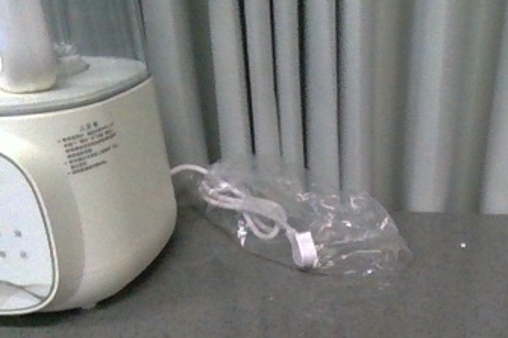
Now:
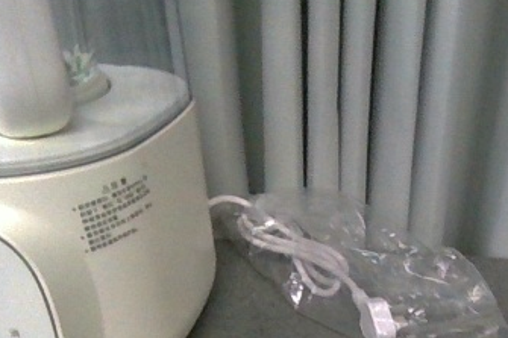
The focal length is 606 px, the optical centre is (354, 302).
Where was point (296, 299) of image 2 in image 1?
[243, 240]
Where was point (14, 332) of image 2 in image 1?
[17, 233]
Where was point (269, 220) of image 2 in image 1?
[223, 183]
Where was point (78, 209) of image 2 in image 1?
[62, 141]
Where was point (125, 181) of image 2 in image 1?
[96, 124]
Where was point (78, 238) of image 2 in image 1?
[62, 163]
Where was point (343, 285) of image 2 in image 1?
[281, 228]
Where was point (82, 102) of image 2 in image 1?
[66, 75]
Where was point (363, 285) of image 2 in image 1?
[294, 224]
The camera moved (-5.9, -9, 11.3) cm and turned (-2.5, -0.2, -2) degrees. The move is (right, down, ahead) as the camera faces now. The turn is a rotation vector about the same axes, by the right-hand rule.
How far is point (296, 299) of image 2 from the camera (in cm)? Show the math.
In image 1: (243, 240)
Lens distortion: small
Without the rotation = (243, 240) rotated by (2.5, 0.2, 2) degrees = (247, 209)
Parallax in y = 209 - 299 = -90 px
Pixels from centre = 209 - 302 = -93 px
Depth = (focal length · move down - pixels from centre · move ahead) / parallax = (606 · (-9) - (-93) · 11.3) / (-90) = (-5454 - (-1050.9)) / (-90) = -4403.1 / (-90) = 48.9 cm
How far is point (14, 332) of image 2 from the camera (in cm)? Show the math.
In image 1: (17, 233)
Lens distortion: small
Without the rotation = (17, 233) rotated by (2.5, 0.2, 2) degrees = (21, 194)
Parallax in y = 194 - 332 = -138 px
Pixels from centre = 194 - 302 = -108 px
Depth = (focal length · move down - pixels from centre · move ahead) / parallax = (606 · (-9) - (-108) · 11.3) / (-138) = (-5454 - (-1220.4)) / (-138) = -4233.6 / (-138) = 30.7 cm
